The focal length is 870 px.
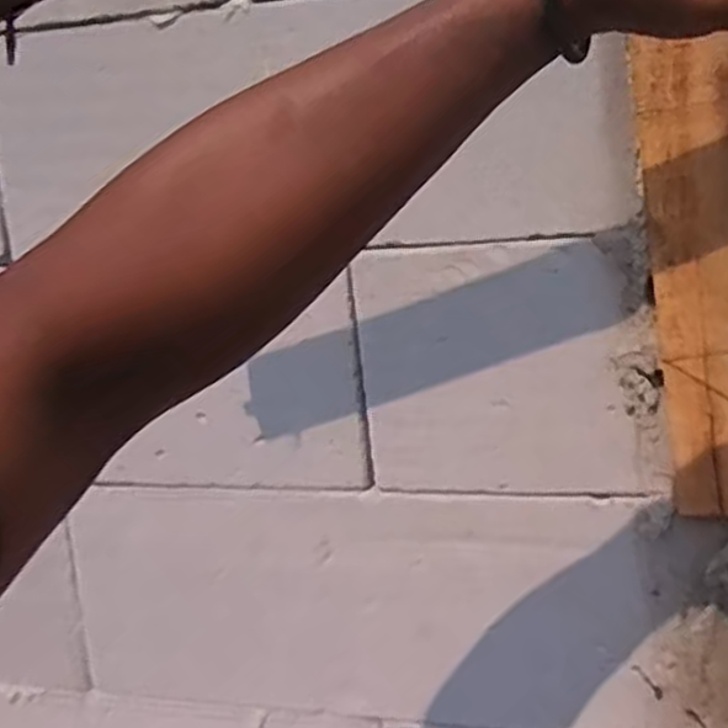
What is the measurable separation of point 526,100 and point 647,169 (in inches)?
4.06

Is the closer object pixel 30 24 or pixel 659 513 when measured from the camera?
pixel 659 513

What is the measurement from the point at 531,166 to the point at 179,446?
403mm

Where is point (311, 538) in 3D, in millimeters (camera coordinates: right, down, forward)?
(-39, 144, 793)

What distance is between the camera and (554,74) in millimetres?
588

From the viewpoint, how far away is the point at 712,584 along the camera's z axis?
0.647 m

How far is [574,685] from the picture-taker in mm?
726

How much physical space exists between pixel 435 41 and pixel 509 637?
56.9 cm

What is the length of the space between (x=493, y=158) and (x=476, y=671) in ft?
1.383

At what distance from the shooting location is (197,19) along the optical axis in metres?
0.704

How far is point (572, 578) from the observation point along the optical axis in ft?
2.311

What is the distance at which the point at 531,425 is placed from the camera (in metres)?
0.685

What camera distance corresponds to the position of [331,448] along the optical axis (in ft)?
2.483

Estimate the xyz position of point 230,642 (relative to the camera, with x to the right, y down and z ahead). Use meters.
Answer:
(-0.110, 0.241, 0.856)

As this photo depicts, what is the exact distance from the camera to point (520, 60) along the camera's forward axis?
0.968 feet

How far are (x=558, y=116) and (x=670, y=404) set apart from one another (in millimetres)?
226

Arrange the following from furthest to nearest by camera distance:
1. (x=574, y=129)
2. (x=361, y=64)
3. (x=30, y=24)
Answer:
(x=30, y=24), (x=574, y=129), (x=361, y=64)

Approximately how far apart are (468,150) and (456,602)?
0.370m

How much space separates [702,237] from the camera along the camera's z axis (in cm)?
57.2

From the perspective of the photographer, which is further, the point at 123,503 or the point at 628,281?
the point at 123,503

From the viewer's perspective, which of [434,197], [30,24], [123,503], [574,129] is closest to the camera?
[574,129]

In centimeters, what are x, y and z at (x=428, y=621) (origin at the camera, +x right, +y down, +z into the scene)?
(5.8, 20.8, 76.1)

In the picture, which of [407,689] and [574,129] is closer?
[574,129]
